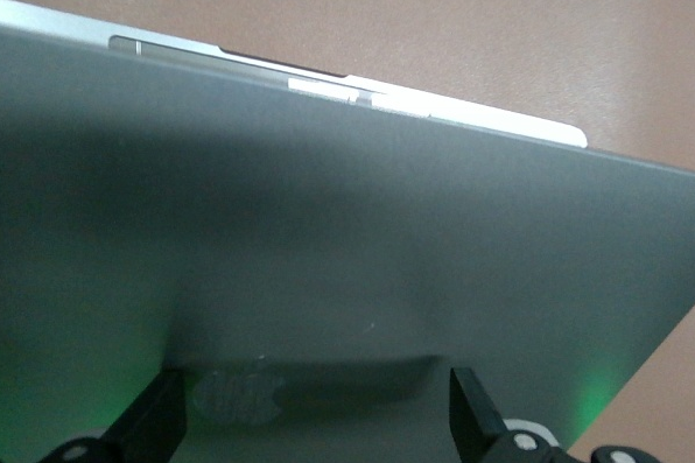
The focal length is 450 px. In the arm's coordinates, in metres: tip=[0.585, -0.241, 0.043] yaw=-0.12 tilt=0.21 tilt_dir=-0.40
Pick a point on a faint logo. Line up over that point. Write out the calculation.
Faint logo: at (241, 398)
Going straight down, the gripper lands at: (319, 379)
Gap right in the image: about -0.026 m
Gap up in the image: about 0.007 m (measured parallel to the ground, though from here the point appears below the landing spot)
Image right, in the arm's axes = (cos(yaw), sin(yaw)) = (cos(-0.12), sin(-0.12)) = (0.993, -0.120)
Image up, in the arm's axes = (-sin(yaw), cos(yaw)) = (0.120, 0.993)
Move = gap right * image right + gap up * image up = -0.026 * (0.993, -0.120) + 0.007 * (0.120, 0.993) = (-0.025, 0.010) m
Goal = tip + move = (0.585, -0.241) + (-0.025, 0.010) = (0.560, -0.231) m
Distance to move = sqrt((-0.025)^2 + 0.010^2) = 0.027 m
Lined up already (within 0.02 m)? 0.027 >= 0.02, so no
